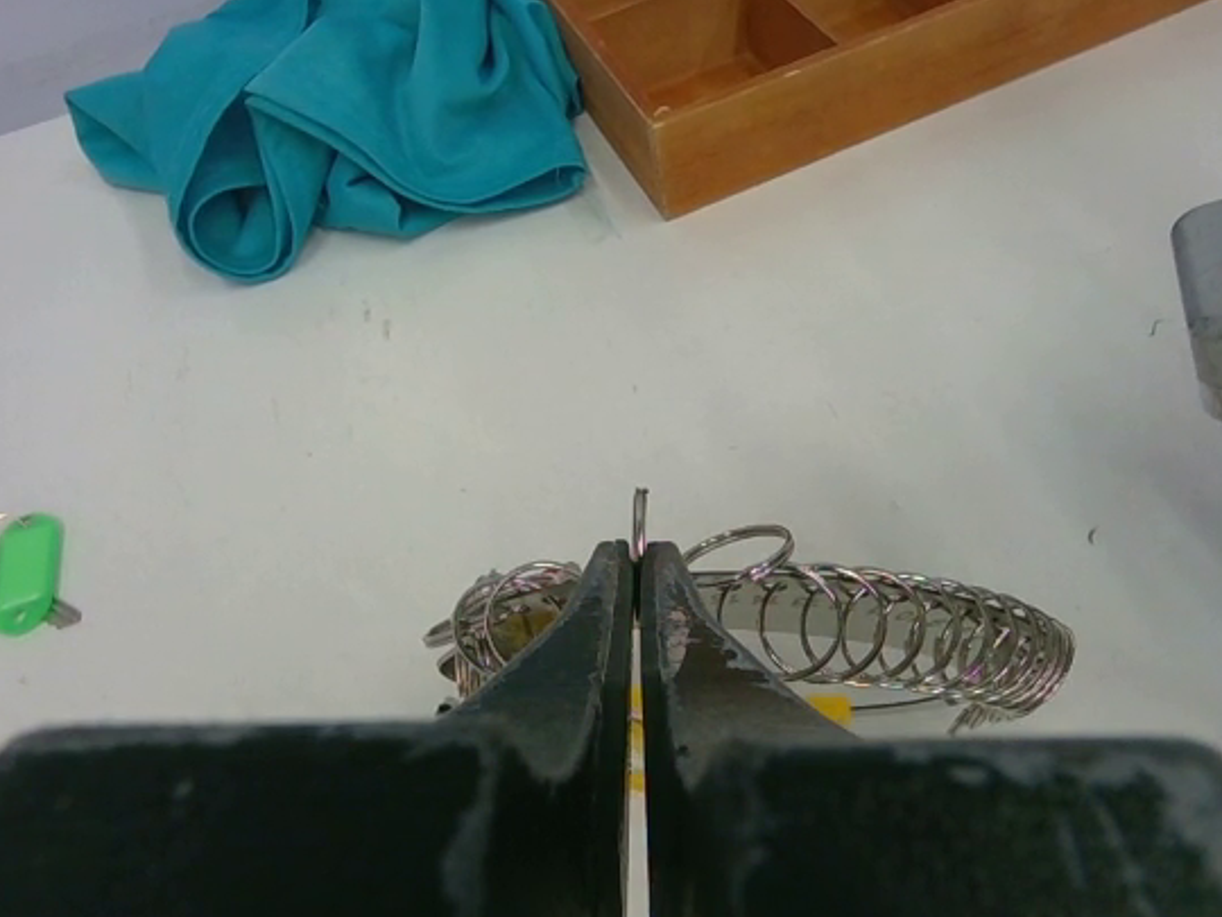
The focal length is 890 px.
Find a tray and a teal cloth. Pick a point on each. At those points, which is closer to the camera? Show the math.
Tray: at (711, 46), depth ~ 42.4 cm
Teal cloth: at (390, 87), depth ~ 38.1 cm
Compare the depths: 38.1 < 42.4
Answer: teal cloth
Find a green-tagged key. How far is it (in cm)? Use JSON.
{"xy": [28, 549], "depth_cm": 31.9}
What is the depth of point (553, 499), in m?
0.307
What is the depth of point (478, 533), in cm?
30.3
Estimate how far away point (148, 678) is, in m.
0.288
